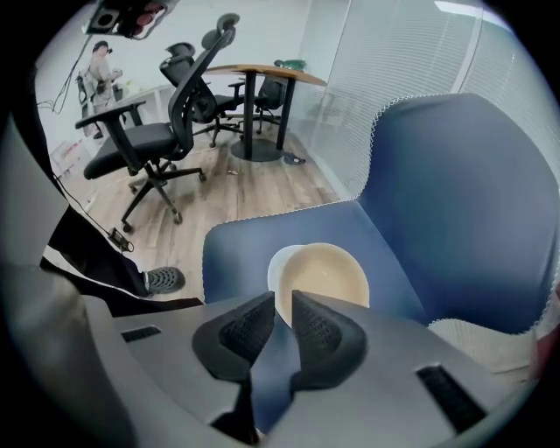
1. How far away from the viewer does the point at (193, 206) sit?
It's roughly 31.1 in from the lens.
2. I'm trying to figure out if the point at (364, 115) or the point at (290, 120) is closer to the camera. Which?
The point at (364, 115), by the look of it.
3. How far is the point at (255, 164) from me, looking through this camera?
It's roughly 45.4 in from the lens.
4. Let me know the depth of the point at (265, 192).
Around 38.0 in.
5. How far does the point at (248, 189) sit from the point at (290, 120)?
65.8 in
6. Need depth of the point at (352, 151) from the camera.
Somewhere near 34.0 in.
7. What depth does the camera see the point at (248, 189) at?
Roughly 37.6 in.
